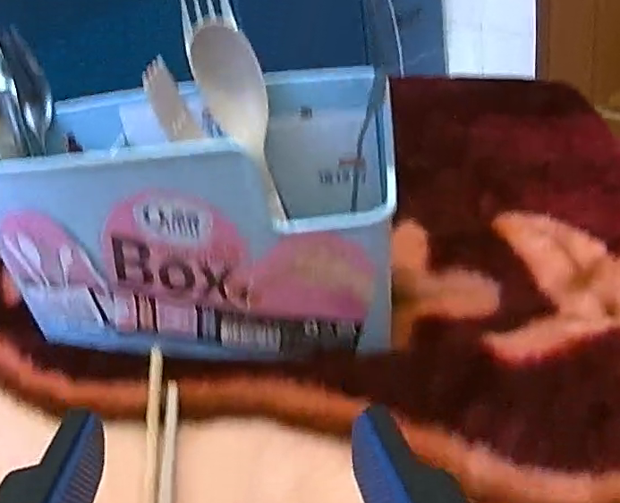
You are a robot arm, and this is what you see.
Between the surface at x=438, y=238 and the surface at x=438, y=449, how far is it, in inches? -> 5.2
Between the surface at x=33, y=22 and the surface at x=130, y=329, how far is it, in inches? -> 25.2
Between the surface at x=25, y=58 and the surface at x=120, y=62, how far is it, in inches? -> 24.8
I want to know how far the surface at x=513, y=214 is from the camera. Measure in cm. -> 30.5
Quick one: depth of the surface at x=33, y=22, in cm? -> 66.6
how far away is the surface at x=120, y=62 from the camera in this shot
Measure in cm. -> 80.2
